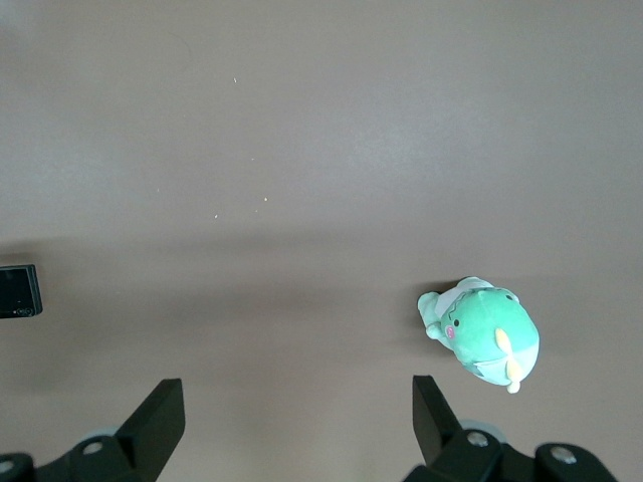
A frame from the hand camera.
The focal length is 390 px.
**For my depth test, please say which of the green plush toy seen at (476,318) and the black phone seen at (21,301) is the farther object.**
the black phone

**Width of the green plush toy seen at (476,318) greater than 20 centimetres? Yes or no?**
no

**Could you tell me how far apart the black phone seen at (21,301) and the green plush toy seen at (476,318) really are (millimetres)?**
682 millimetres

